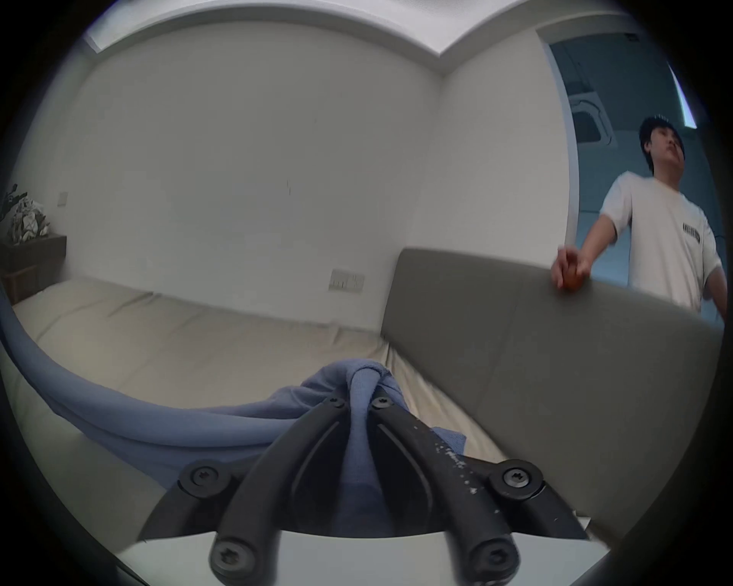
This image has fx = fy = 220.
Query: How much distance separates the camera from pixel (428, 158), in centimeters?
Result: 106.1
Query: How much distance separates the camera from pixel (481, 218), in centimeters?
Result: 69.7
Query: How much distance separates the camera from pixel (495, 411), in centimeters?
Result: 45.3
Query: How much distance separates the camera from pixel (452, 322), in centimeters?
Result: 67.3
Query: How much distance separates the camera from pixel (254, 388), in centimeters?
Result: 49.5
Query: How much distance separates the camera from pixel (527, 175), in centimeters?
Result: 50.4
